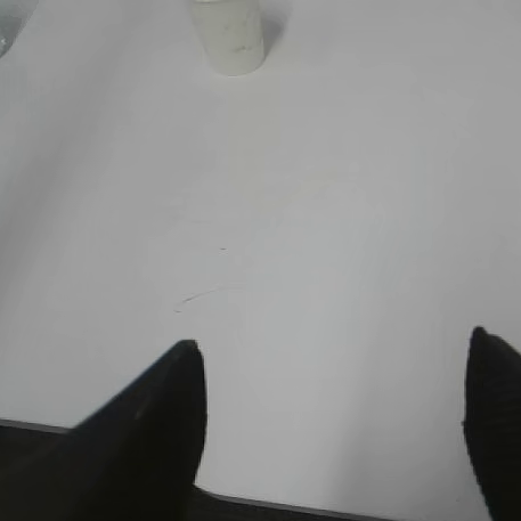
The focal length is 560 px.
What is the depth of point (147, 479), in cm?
8.7
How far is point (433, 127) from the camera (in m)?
0.472
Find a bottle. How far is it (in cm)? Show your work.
Position in the image: (227, 23)
Endpoints: (201, 39), (261, 32)
Size in pixels = sqrt((261 - 201)^2 + (39 - 32)^2) = 60 px
Physical size: about 5.5 cm
Distance from the camera = focal length * physical size / size in pixels = 560 * 5.5 / 60 = 51.3 cm
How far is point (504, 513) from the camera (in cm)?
9.9
